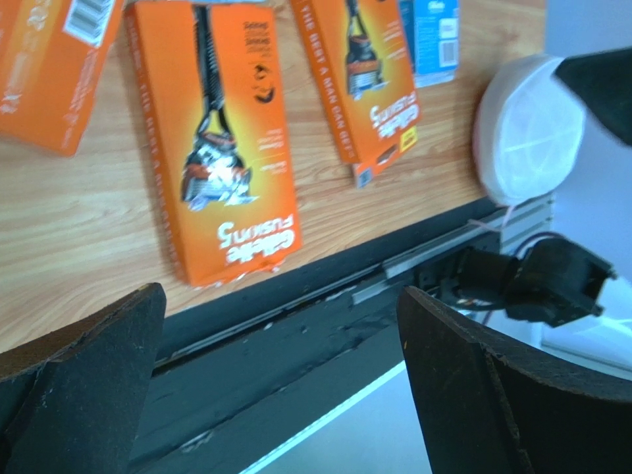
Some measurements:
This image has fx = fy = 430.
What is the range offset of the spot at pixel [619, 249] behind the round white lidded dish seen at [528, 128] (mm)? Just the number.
224
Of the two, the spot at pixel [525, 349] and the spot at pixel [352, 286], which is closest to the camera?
spot at pixel [525, 349]
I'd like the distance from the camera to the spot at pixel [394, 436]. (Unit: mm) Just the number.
510
